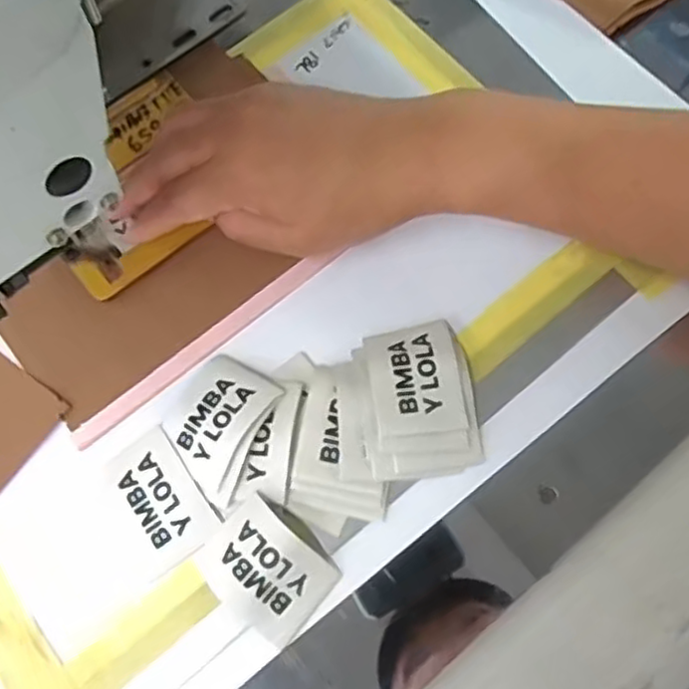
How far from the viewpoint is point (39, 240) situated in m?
0.26

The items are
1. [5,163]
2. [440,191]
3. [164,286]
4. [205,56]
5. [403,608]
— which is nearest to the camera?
[5,163]

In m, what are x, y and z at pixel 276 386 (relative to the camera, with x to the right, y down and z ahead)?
(-0.032, 0.020, 0.323)

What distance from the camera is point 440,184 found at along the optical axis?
0.30 metres

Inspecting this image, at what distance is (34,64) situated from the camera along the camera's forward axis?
0.20m

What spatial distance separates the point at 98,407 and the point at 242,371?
72 mm

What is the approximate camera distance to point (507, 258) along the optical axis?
34.5cm

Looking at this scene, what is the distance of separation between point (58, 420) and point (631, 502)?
0.28 m

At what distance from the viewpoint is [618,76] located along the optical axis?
0.38 m

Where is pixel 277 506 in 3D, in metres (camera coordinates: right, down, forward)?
(-0.030, 0.072, 0.309)

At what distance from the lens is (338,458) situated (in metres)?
0.31

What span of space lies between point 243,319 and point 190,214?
0.185ft

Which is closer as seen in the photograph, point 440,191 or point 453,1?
point 440,191

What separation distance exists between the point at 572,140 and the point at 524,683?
23.2 cm

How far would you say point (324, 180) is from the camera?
305 millimetres

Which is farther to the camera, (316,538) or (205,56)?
(205,56)

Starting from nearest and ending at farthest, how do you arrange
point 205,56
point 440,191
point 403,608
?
point 440,191, point 205,56, point 403,608

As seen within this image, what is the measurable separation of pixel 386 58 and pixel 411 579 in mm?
439

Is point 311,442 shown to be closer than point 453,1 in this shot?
Yes

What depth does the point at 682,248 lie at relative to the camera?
0.955 ft

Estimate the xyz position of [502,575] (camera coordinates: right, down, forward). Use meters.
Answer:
(0.139, 0.205, 0.617)

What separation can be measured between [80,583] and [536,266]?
0.846 feet

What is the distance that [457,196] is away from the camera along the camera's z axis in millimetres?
304
